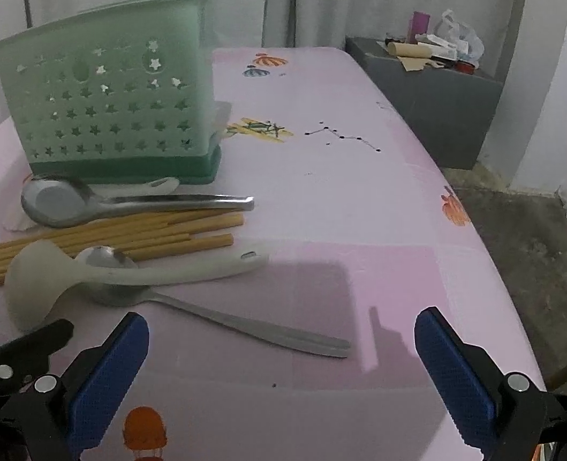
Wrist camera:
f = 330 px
### What's the depth to the big metal spoon at pixel (69, 202)?
around 204 millimeters

### Which object, the smaller metal spoon at pixel (148, 294) or the pink counter at pixel (337, 202), has more distance to the camera?
the pink counter

### The surface at (561, 213) and the green caddy at pixel (106, 105): which is further from the camera?
the surface at (561, 213)

### Is the camera more than 100 millimeters away from the surface at (346, 142)? Answer yes or no.
yes

### Given the surface at (460, 455) and the surface at (370, 183), return the one farther from the camera.
the surface at (370, 183)

### If I'm looking through this camera, how far away is the surface at (273, 112)?
around 348 millimeters

### camera distance: the surface at (210, 192) less than the surface at (255, 135)? Answer yes or no.
yes

